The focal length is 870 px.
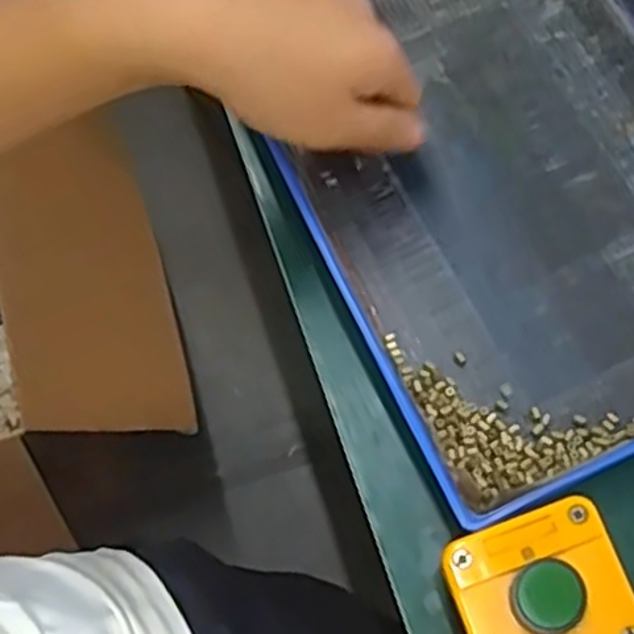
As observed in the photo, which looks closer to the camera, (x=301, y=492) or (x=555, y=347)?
(x=555, y=347)

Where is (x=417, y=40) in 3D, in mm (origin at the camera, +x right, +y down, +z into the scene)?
(59, -161, 511)

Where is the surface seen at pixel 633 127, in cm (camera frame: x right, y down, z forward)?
(17.4, -10.5, 47.0)

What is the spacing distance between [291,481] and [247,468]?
0.065 m

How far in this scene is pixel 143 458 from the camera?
1.218 meters

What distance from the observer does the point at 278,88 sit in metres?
0.387

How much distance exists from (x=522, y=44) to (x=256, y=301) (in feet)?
2.527

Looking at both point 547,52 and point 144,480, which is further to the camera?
point 144,480

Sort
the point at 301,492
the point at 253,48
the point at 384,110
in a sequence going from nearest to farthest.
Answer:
the point at 253,48
the point at 384,110
the point at 301,492

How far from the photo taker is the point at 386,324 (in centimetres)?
44.3

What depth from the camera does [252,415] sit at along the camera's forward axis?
4.006 feet

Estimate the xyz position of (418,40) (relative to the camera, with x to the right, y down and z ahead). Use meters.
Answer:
(0.059, -0.160, 0.510)

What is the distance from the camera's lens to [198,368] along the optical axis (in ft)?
4.033

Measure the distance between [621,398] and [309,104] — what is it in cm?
20.2

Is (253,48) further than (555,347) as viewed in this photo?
No

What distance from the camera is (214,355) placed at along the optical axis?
1.231 meters

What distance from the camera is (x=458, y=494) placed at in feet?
1.234

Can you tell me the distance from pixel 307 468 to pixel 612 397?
32.22 inches

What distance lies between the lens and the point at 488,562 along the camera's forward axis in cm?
34.1

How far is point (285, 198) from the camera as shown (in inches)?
17.90

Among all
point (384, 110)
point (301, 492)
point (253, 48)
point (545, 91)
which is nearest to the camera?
point (253, 48)

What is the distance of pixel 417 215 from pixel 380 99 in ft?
0.243

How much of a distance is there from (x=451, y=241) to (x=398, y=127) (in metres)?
0.069
